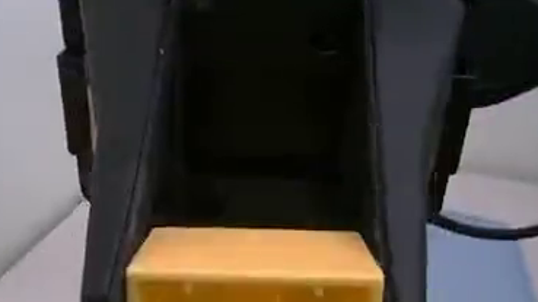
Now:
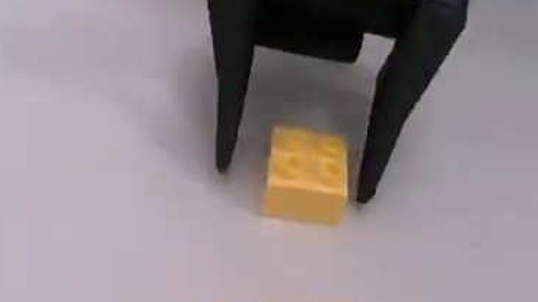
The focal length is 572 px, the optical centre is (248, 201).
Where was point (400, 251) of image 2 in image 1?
out of view
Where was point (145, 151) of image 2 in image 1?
out of view
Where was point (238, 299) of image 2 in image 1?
out of view
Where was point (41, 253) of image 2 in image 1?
out of view
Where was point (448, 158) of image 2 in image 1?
out of view
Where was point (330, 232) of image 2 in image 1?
out of view
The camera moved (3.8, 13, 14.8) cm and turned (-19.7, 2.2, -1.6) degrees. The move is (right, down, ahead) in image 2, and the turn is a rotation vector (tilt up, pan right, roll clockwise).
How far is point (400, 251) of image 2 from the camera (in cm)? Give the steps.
Same point in image 1: out of view, so can't triangulate
Depth by eye ≈ 23.1 cm
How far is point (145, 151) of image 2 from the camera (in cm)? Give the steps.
Same point in image 1: out of view, so can't triangulate
Depth by eye ≈ 25.0 cm
